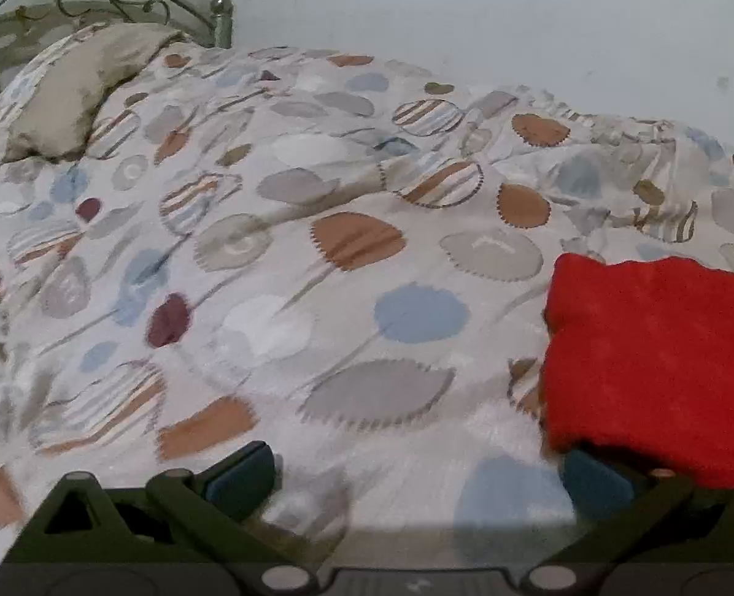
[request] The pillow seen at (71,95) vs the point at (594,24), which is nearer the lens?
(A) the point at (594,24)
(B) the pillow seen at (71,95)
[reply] B
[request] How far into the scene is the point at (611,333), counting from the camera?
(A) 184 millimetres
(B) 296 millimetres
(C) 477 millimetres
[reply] A
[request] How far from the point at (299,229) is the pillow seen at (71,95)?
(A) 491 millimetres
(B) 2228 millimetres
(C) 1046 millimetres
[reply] A
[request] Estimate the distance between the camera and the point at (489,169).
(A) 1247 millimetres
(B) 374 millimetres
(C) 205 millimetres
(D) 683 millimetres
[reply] B
